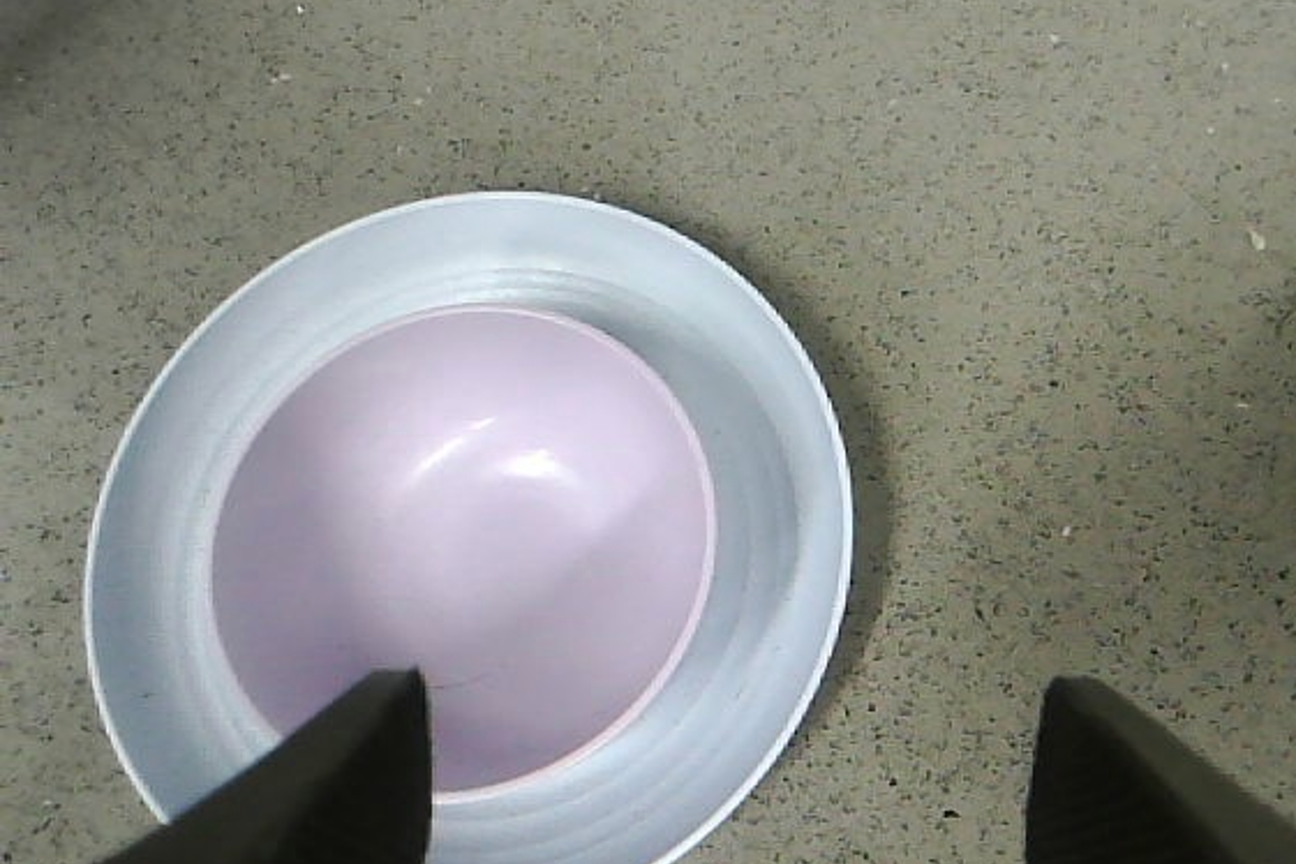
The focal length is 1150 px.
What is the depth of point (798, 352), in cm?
34.7
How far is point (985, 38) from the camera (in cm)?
42.6
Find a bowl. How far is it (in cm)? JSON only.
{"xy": [550, 825], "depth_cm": 32.0}
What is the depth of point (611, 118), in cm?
42.2
